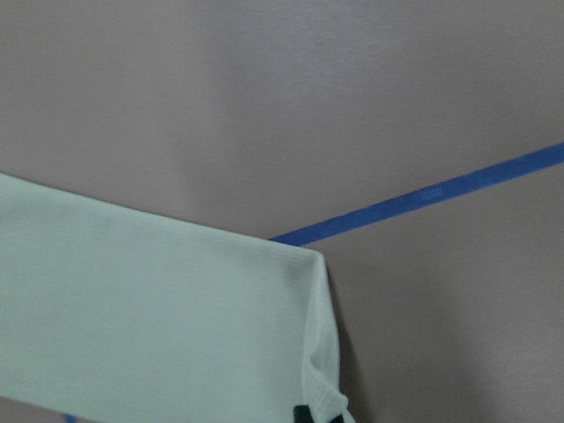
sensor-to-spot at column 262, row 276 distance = 24.3cm
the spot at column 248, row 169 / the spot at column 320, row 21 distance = 9.5cm
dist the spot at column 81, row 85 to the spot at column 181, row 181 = 9.7cm
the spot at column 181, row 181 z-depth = 25.9cm
